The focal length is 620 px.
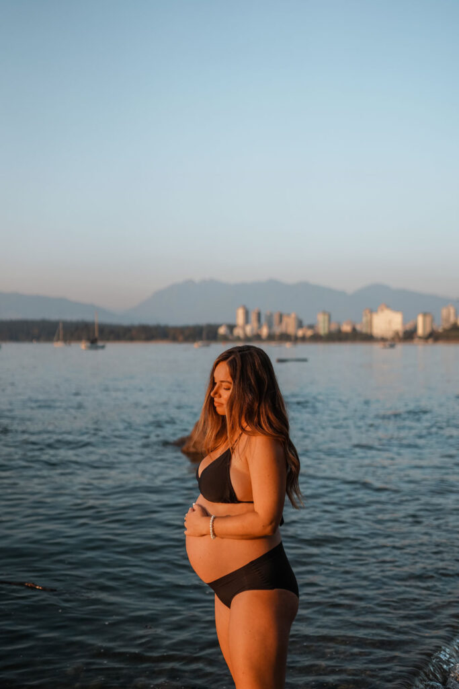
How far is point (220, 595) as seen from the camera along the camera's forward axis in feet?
10.6

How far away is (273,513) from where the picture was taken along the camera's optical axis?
294 cm

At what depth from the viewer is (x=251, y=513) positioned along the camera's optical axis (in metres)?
2.97

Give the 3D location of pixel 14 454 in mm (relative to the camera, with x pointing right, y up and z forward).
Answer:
(-6357, -3248, 18188)

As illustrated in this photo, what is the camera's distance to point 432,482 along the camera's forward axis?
570 inches

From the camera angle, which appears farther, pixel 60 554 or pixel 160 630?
pixel 60 554

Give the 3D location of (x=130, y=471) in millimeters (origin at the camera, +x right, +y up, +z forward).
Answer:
(-2589, -3298, 16016)

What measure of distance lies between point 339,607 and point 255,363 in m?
5.25

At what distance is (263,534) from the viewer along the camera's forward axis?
9.78 ft

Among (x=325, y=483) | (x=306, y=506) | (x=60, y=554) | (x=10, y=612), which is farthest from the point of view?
(x=325, y=483)

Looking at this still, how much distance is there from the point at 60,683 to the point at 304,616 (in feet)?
9.24

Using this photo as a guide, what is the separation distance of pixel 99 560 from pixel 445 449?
1392 centimetres

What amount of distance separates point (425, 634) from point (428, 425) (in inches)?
831

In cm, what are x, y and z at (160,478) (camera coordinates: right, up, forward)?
(-168, -328, 1504)

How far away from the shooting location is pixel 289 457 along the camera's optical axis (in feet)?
11.0

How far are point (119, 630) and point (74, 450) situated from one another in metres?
13.0

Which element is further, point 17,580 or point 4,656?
point 17,580

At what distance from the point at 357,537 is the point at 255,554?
761 centimetres

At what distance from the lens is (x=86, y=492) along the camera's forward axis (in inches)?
527

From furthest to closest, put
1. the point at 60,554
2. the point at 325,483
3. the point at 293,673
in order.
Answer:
the point at 325,483 > the point at 60,554 > the point at 293,673

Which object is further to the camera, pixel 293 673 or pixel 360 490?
pixel 360 490

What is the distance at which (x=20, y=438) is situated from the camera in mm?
21641

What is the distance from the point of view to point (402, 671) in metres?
5.74
